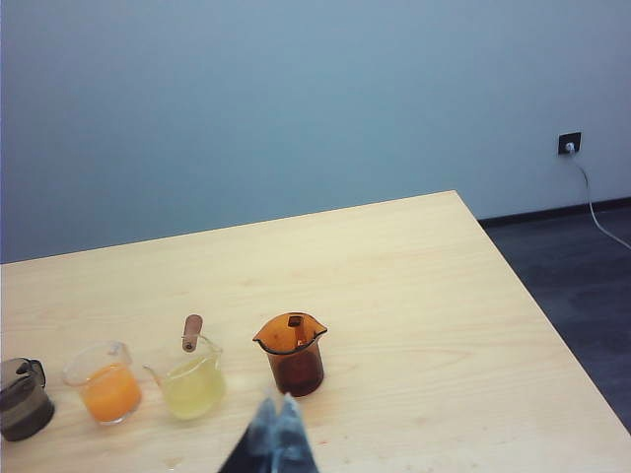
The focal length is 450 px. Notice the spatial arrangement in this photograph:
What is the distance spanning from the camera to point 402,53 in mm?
1706

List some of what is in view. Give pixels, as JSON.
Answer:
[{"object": "amber beaker", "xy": [293, 353]}]

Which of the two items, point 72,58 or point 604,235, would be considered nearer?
point 72,58

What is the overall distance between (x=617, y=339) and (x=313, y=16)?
4.882ft

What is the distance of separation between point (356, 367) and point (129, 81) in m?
1.582

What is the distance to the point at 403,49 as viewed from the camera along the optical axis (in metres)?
1.700

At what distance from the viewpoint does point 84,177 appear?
6.103ft

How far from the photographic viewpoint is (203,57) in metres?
1.642

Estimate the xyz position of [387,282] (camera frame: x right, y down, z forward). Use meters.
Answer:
(0.087, 0.061, 0.582)

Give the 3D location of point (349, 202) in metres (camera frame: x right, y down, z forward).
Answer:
(0.126, -0.146, 1.994)

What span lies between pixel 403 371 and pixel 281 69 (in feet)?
4.827

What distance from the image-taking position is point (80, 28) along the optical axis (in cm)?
157.6

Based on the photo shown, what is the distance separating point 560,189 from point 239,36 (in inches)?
60.21

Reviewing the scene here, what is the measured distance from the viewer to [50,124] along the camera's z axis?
5.709 feet

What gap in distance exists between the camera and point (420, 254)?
625mm

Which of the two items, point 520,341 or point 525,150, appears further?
point 525,150

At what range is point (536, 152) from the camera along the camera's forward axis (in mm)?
1948

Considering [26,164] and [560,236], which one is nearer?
[26,164]
